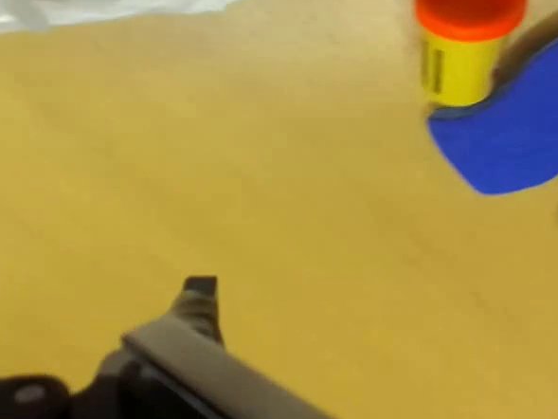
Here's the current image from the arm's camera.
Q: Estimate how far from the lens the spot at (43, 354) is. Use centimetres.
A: 71.9
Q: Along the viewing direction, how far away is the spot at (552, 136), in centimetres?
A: 36.6
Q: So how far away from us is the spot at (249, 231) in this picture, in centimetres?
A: 51.0
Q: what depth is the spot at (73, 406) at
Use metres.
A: 0.109
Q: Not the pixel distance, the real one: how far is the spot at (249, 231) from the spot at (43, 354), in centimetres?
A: 33.3
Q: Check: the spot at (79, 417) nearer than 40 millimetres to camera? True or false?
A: false
